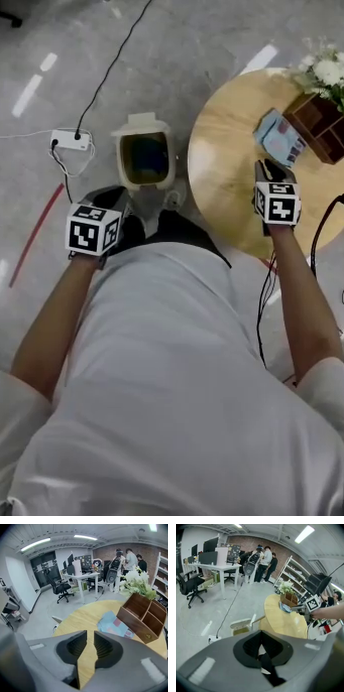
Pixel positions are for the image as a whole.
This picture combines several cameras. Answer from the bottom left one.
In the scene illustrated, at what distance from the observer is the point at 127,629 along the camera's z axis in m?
0.148

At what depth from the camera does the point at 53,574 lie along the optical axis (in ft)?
10.328

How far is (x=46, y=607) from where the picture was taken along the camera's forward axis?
1.629 metres

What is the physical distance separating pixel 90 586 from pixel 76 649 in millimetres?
2462

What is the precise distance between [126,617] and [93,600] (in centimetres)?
139.8

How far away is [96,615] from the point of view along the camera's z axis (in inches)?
9.70

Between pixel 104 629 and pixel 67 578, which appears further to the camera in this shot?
pixel 67 578

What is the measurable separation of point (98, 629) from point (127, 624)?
12.9 centimetres

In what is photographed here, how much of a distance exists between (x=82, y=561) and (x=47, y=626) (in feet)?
5.542

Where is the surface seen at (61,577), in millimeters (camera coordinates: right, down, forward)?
(-1836, -2398, 3427)

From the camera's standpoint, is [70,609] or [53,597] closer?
[70,609]

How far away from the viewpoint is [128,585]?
0.172 meters

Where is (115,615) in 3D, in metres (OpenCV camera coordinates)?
(0.163, 0.039, 0.222)

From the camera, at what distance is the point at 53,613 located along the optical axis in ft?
4.460

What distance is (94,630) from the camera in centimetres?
19.5

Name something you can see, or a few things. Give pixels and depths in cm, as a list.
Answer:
- white desk (82, 576): 92.9 cm

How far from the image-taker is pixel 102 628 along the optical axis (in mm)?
166

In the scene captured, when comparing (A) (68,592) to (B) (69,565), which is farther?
(A) (68,592)
